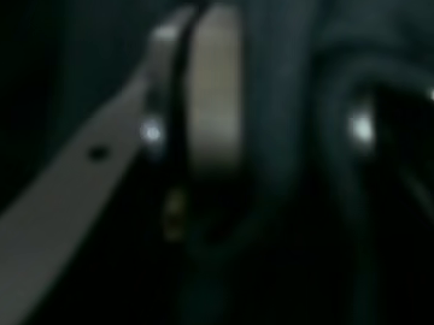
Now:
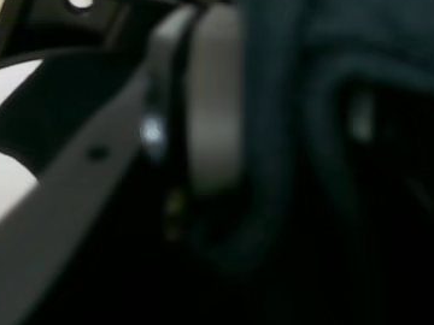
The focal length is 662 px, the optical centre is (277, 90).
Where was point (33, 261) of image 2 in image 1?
on the gripper
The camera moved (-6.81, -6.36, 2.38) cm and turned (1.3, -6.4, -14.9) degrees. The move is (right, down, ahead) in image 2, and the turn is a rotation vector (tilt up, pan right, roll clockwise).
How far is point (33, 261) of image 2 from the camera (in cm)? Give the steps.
Same point in image 1: it moves with the camera, so can't triangulate
Estimated depth: about 6.5 cm
